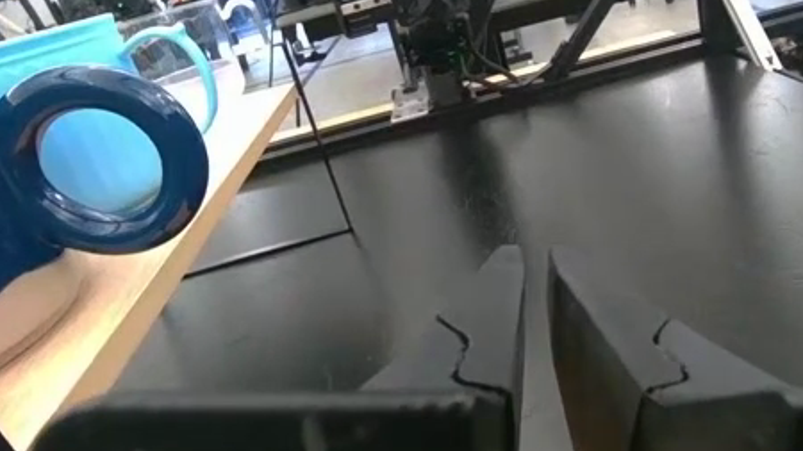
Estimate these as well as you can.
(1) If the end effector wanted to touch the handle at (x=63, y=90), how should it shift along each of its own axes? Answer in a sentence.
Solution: You'd move 0.139m left, 0.020m up and 0.076m forward.
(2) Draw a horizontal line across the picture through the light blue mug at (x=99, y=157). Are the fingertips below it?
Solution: Yes.
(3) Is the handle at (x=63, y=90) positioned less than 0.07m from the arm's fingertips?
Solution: no
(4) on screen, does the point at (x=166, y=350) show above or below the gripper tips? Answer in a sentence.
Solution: In the picture, the point at (x=166, y=350) is below the gripper tips.
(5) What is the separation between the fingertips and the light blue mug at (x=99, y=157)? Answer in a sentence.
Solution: The light blue mug at (x=99, y=157) is 0.202m away.
